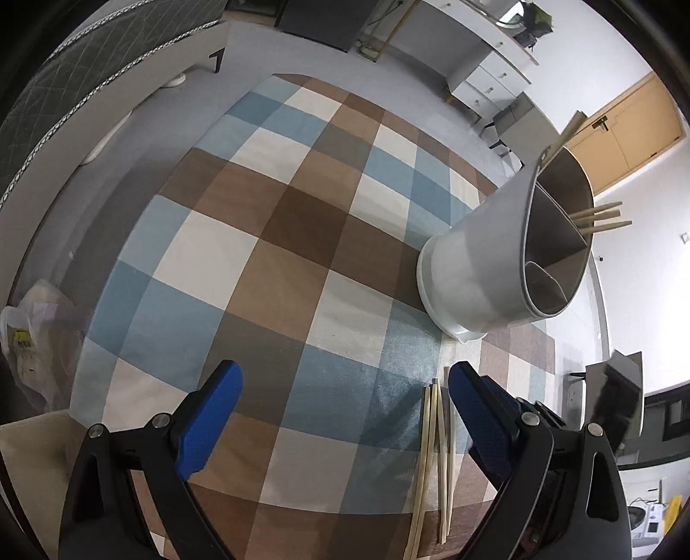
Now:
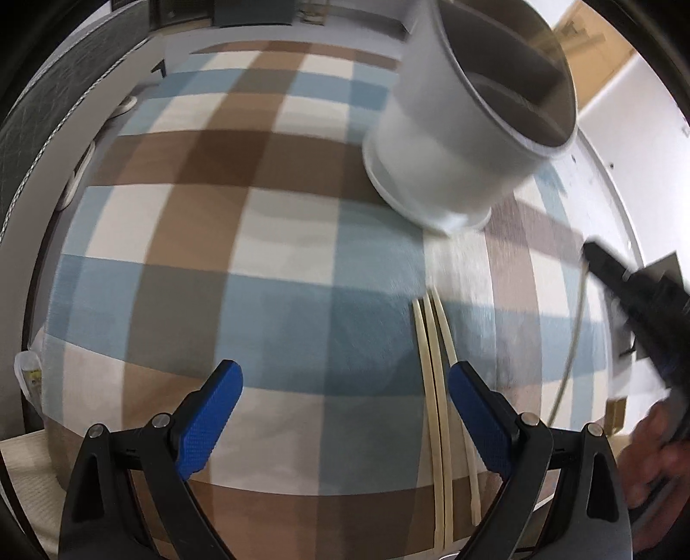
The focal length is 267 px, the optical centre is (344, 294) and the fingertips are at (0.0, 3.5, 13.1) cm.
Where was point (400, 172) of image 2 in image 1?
[446, 296]
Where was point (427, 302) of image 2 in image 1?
[435, 388]
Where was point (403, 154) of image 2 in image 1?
[455, 287]
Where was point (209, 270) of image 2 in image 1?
[289, 336]
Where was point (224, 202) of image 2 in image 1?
[307, 277]
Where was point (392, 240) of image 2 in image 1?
[422, 339]
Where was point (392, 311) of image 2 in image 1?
[411, 390]
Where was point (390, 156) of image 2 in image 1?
[444, 282]
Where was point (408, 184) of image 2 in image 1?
[448, 306]
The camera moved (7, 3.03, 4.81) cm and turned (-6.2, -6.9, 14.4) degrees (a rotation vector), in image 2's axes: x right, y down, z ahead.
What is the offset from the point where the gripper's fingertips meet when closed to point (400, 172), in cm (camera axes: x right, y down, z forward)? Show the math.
Same point in image 1: (446, 296)
Lens distortion: small
With the camera's turn undone = (446, 296) rotated by (6.2, 6.9, -14.4) degrees = (479, 235)
Shift in x = 479 - 400 = 79 px
Pixels from centre = 479 - 344 = 135 px
Depth = (focal length * move right - pixels from centre * move ahead) / shift = (267 * 7 - 135 * 4.81) / 79 = (1869 - 649.35) / 79 = 1219.65 / 79 = 15.4 cm
Right of the camera ≈ 3.6 cm
Down from the camera ≈ -7.8 cm
Offset = (right, down, depth) - fingertips = (3.6, -7.8, 15.4) - (0.0, 3.5, 13.1) = (3.6, -11.3, 2.3) cm
If I closed now, would that point be between the fingertips? no
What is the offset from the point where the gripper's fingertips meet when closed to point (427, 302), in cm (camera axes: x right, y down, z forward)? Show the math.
Same point in image 1: (435, 388)
Lens distortion: too large to triangulate
Depth by eye ≈ 16.8 cm
Right of the camera ≈ 5.4 cm
Down from the camera ≈ 0.5 cm
Offset = (right, down, depth) - fingertips = (5.4, 0.5, 16.8) - (0.0, 3.5, 13.1) = (5.4, -3.0, 3.7) cm
If I closed now, would that point be between the fingertips? no
